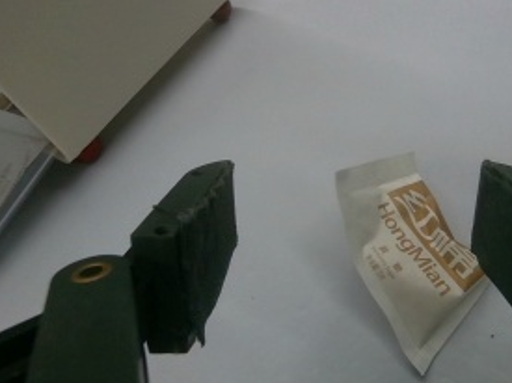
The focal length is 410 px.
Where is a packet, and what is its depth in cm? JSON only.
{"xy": [421, 272], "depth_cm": 13.3}
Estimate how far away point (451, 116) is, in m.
0.190
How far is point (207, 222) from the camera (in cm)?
8.1
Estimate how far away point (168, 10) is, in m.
0.205
